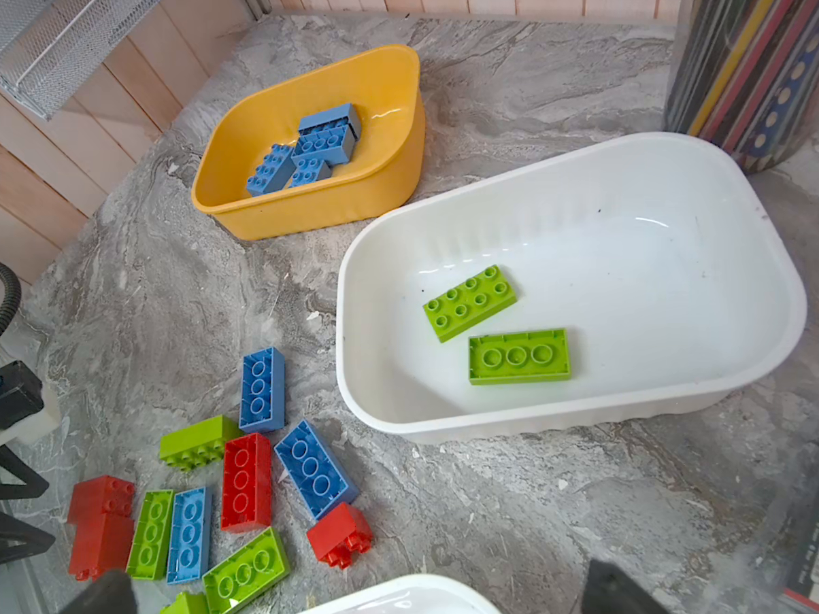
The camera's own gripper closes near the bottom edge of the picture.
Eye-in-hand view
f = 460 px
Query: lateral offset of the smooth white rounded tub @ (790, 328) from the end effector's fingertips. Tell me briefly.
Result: For the smooth white rounded tub @ (790, 328): 0.204m right.
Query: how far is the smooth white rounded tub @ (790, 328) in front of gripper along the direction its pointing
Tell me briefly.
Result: 0.124m more.
